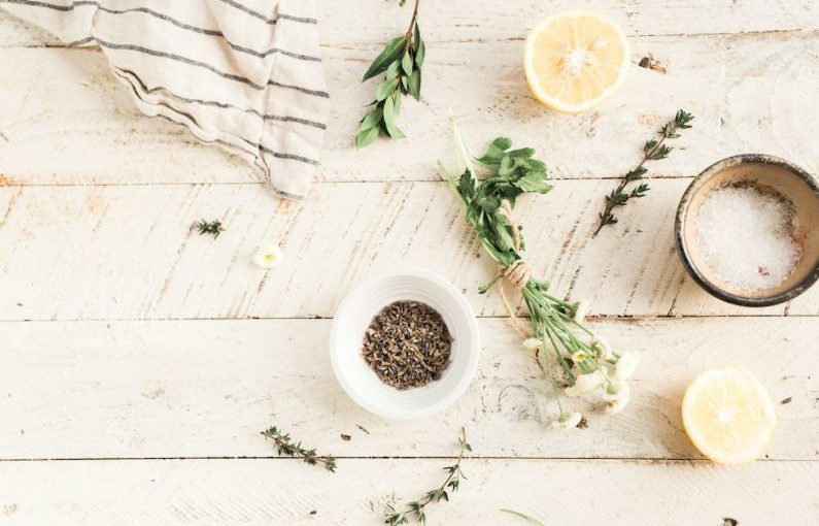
The real width of the halved lemon at [576, 60] is roughly 0.062 metres.
End to end, the herb bundle at [544, 309] spans about 0.193 metres.
The herb bundle at [544, 309] sits 0.642 metres from the camera.
From the image, the width of the white ceramic bowl at [362, 319] is estimated at 0.088 metres.
